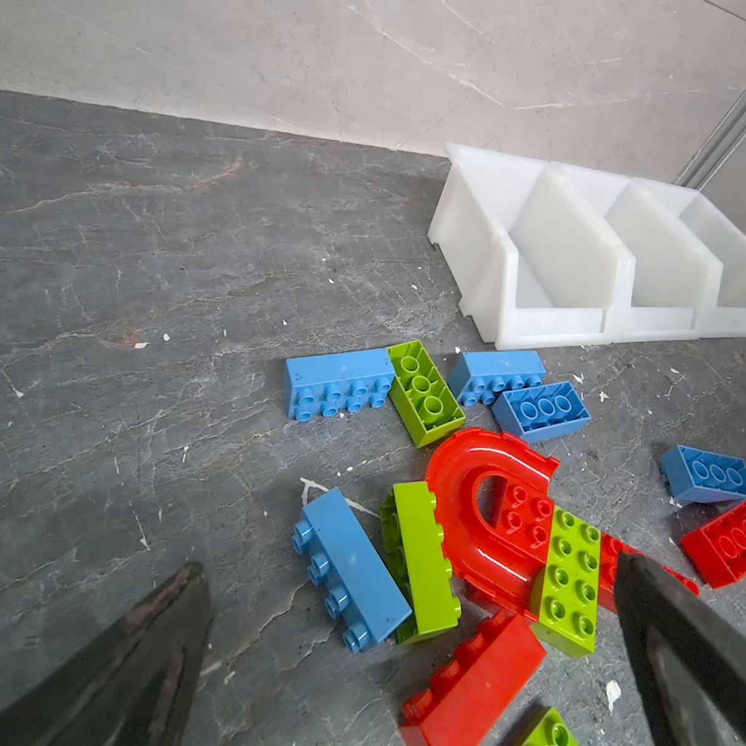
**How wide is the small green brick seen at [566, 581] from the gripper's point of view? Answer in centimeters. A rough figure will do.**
Maybe 3cm.

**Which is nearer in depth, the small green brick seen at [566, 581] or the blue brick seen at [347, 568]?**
The blue brick.

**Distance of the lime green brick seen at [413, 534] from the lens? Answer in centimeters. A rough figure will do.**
Roughly 20cm from the viewpoint.

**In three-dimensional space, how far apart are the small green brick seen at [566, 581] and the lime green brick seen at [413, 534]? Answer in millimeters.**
Close to 90mm.

